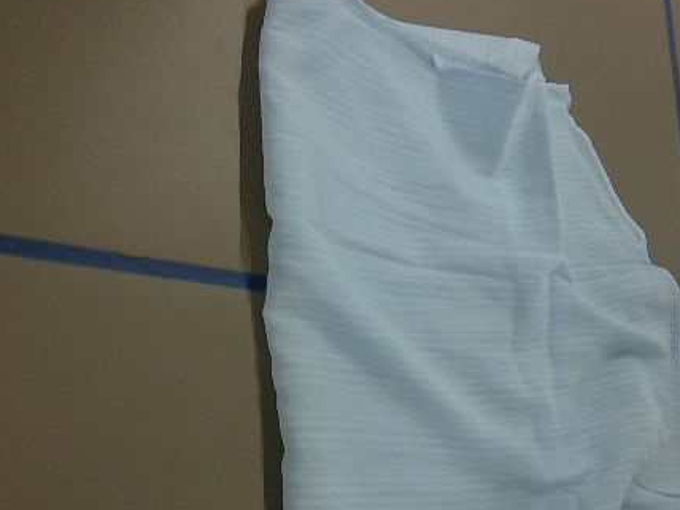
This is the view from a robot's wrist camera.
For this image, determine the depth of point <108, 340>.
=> 330mm
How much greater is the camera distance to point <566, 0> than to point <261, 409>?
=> 183mm
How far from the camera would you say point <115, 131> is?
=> 349mm
